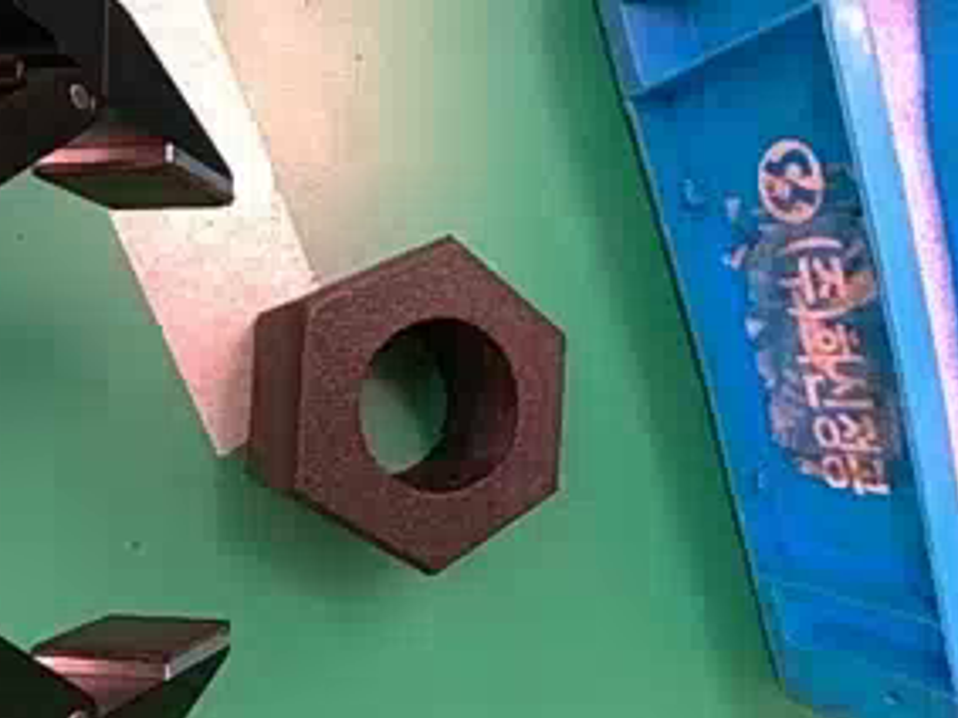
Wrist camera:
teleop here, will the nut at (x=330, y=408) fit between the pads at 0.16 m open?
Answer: yes
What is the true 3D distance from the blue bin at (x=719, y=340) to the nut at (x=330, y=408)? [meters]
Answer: approx 0.183 m
